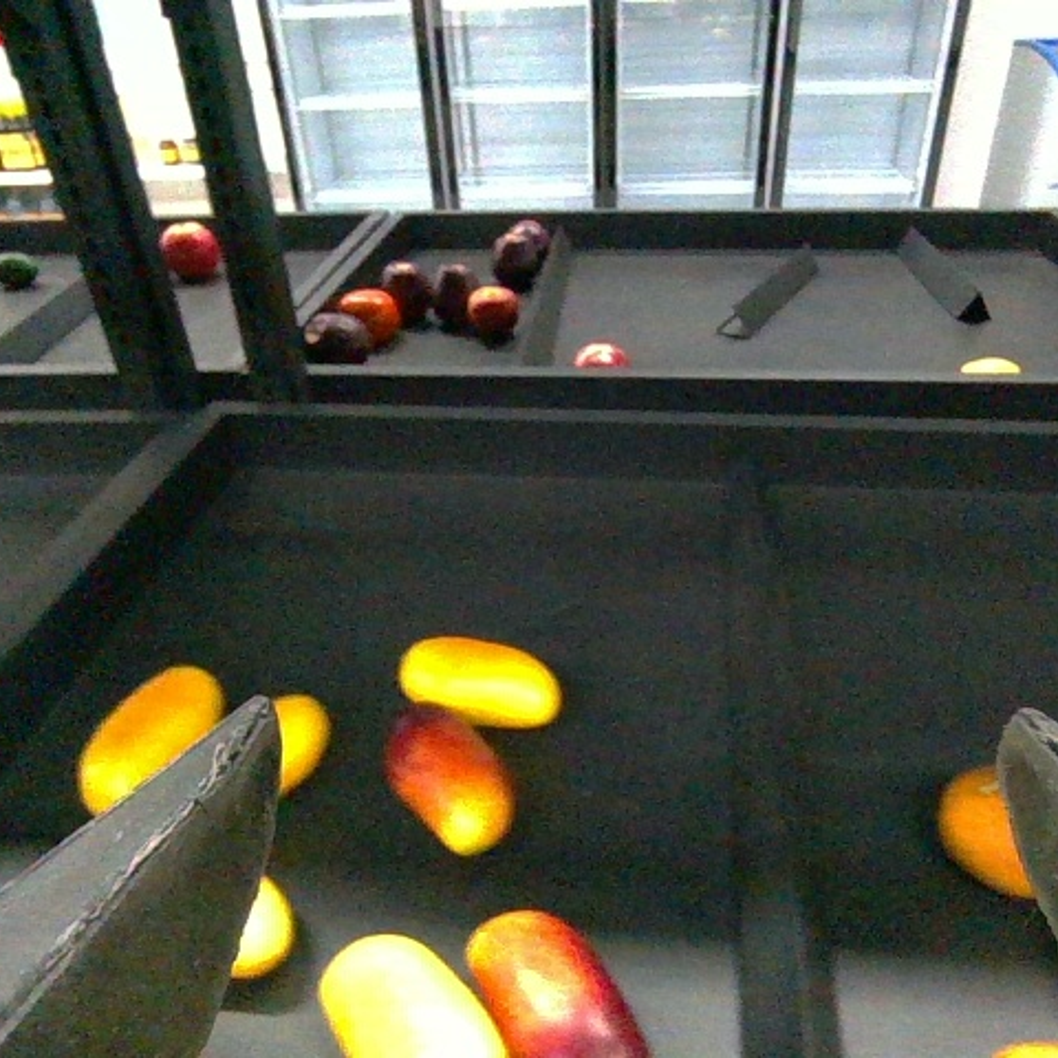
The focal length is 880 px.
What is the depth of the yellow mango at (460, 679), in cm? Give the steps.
Actual size ≈ 12.4 cm
Edges: (398, 670), (563, 696)
Apparent size = √((563 - 398)² + (696 - 670)²) = 167 px
Depth = focal length · actual size / apparent size = 880 · 12.4 / 167 = 65.3 cm
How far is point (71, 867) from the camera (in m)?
0.071
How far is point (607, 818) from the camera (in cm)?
56.9
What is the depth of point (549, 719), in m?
0.634
